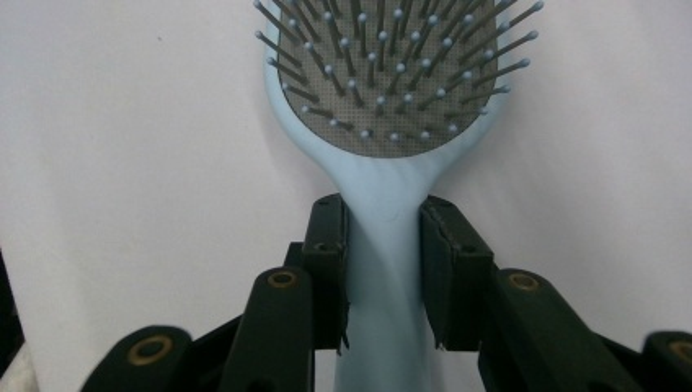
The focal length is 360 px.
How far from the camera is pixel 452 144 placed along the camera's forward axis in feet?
0.29

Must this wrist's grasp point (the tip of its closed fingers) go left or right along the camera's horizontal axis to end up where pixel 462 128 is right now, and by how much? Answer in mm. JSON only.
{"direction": "right", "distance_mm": 20}

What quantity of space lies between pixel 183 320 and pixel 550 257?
0.12 meters

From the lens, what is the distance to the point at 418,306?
87mm

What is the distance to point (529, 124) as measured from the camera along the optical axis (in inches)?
4.64

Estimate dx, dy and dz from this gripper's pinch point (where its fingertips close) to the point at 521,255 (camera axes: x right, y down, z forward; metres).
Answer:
(0.048, 0.013, 0.001)

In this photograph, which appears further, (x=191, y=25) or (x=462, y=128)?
(x=191, y=25)

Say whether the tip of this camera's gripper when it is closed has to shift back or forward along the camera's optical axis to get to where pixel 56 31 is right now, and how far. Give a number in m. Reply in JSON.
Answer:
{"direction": "forward", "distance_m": 0.019}

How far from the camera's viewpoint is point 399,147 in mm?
88

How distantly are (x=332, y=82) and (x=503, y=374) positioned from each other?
71 millimetres

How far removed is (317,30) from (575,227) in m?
0.10

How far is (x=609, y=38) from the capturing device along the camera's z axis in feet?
0.39

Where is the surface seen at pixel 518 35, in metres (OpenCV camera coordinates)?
(0.059, -0.055, 0.121)

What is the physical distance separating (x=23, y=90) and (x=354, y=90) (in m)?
0.13

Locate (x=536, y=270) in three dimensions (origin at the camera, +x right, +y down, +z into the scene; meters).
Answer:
(0.061, 0.024, 0.113)

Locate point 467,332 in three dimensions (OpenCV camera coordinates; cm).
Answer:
(2.5, 2.8, 7.3)

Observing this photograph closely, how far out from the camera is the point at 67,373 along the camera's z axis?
0.12 metres

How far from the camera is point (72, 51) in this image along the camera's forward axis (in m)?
0.13

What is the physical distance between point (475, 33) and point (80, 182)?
0.446 feet

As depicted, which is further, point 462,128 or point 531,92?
point 531,92

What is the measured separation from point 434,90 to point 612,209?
7.6 cm

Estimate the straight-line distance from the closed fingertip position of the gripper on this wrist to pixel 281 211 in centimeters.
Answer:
3.1

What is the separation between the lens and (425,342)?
0.09 m

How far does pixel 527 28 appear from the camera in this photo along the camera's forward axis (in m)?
0.12

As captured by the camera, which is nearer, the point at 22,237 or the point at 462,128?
the point at 462,128
